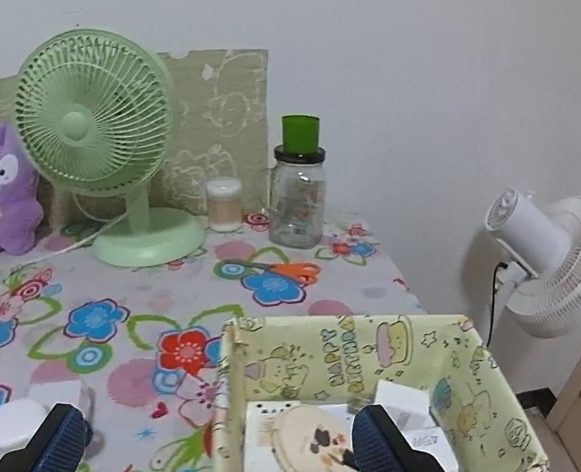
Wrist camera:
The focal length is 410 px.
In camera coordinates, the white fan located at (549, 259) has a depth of 25.4 in.
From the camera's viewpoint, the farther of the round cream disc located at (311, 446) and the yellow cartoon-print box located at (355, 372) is the yellow cartoon-print box.
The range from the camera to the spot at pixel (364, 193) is 29.7 in.
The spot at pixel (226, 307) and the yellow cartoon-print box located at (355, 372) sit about 7.8 in from each other.
